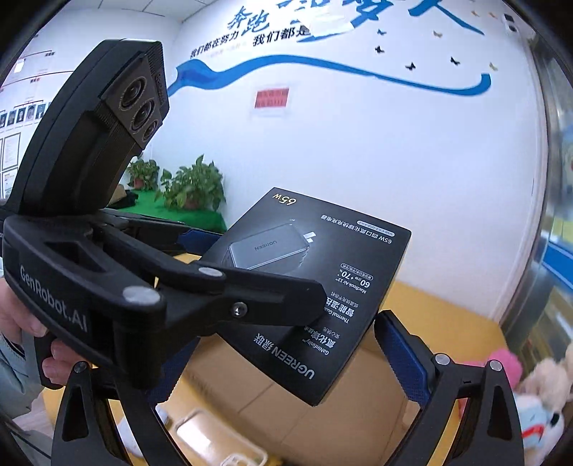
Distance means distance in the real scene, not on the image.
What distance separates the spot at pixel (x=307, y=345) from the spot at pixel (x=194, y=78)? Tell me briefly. 2.08 meters
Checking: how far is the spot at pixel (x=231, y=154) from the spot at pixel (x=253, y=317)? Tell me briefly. Straight line: 1.38 meters.
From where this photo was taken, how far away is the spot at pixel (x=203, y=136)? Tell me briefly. The spot at pixel (x=203, y=136) sits about 1.37 meters away.
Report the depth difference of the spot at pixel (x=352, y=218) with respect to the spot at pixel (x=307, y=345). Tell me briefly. 0.03 meters behind.
